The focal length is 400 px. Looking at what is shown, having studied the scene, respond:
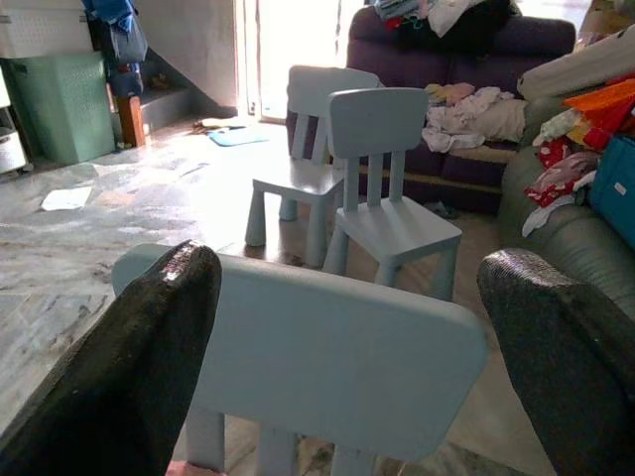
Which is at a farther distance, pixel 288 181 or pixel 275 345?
pixel 288 181

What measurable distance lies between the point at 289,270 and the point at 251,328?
68 millimetres

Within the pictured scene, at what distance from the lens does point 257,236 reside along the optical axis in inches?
56.67

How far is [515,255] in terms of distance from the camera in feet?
0.31

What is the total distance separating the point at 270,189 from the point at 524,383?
4.209 ft

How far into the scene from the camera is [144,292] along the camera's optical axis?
70 millimetres

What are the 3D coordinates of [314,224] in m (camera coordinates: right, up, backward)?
(-0.016, 0.042, -1.316)

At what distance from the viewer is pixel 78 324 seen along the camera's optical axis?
1.10m

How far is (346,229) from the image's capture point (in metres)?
1.14

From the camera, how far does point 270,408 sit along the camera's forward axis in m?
0.41

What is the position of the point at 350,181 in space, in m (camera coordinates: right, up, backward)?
(0.091, 0.160, -1.153)

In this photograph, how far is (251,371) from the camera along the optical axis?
1.308 feet

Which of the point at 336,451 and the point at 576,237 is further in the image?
the point at 576,237

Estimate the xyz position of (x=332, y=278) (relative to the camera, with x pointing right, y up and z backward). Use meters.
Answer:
(0.013, -0.036, -0.361)

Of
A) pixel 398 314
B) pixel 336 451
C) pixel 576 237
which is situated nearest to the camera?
pixel 398 314

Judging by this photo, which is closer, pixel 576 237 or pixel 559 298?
pixel 559 298

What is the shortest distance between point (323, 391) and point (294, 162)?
1.18 m

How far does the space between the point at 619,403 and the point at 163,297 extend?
0.07 m

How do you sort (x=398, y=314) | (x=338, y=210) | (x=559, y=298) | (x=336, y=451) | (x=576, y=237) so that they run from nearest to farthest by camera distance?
(x=559, y=298)
(x=398, y=314)
(x=336, y=451)
(x=576, y=237)
(x=338, y=210)

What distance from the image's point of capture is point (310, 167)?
57.29 inches

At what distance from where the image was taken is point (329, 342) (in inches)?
14.31

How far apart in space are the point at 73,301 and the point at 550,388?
1338 millimetres
